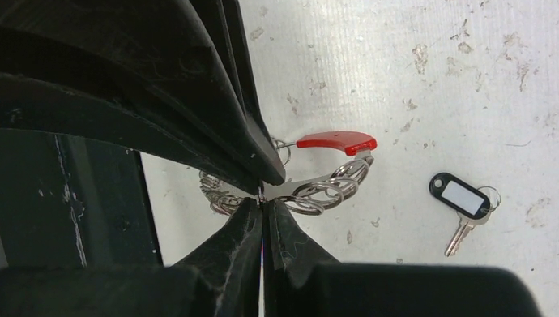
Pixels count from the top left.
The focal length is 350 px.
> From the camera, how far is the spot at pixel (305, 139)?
269 mm.
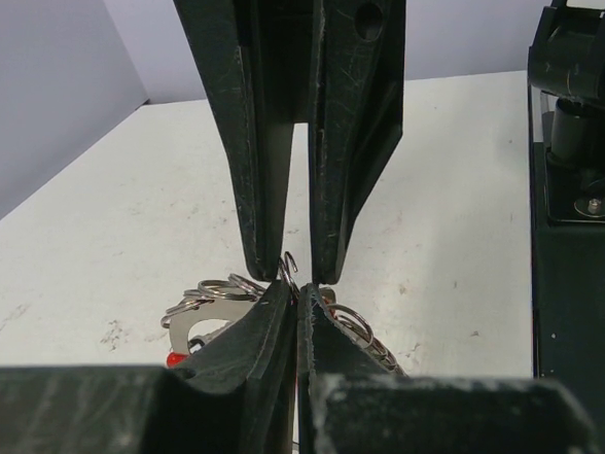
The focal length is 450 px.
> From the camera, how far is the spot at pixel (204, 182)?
599 mm.
